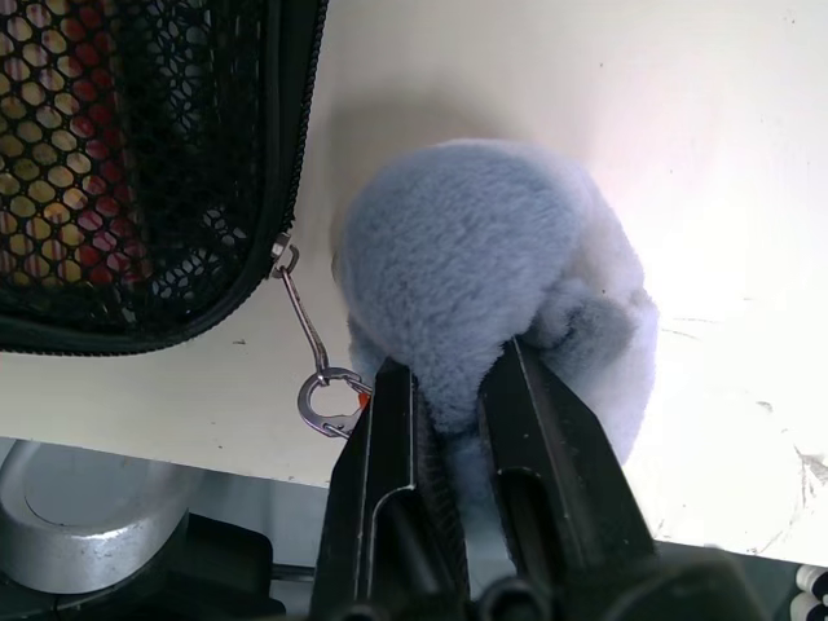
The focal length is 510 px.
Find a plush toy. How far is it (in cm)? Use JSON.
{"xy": [480, 259], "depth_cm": 7.7}
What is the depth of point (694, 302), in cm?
16.8
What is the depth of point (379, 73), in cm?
12.3
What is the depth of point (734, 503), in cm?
20.6
